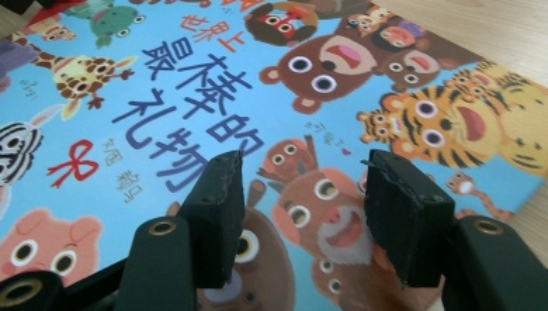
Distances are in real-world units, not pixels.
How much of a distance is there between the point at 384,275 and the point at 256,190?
54 mm

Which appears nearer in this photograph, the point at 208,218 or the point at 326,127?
the point at 208,218

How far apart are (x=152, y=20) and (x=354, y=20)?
0.407ft

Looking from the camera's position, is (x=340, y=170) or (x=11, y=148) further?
(x=11, y=148)

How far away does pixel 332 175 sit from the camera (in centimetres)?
11.9

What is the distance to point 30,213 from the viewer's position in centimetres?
12.6

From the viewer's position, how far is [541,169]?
10.9 cm

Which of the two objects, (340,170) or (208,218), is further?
(340,170)

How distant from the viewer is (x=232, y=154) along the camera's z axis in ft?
0.312

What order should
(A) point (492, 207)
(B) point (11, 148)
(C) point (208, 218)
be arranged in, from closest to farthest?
(C) point (208, 218)
(A) point (492, 207)
(B) point (11, 148)

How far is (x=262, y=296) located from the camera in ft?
0.322

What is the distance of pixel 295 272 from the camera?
0.101m

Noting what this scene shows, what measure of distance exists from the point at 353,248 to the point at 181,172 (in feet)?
0.242

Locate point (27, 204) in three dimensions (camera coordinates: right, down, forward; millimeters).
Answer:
(-103, 21, 129)

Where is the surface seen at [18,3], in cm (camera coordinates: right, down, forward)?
(-16.3, -9.7, 19.8)

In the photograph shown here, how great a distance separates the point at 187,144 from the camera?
0.444 ft

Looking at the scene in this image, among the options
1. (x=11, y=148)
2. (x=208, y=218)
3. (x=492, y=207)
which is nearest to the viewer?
(x=208, y=218)

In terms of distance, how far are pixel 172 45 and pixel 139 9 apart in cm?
5.2

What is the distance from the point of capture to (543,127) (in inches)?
4.63

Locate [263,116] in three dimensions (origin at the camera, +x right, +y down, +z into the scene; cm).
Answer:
(-0.5, -1.8, 13.9)

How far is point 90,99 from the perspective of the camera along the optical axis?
0.523 feet

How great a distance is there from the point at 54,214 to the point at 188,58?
0.321ft

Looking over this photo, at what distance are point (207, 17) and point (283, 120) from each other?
0.096m
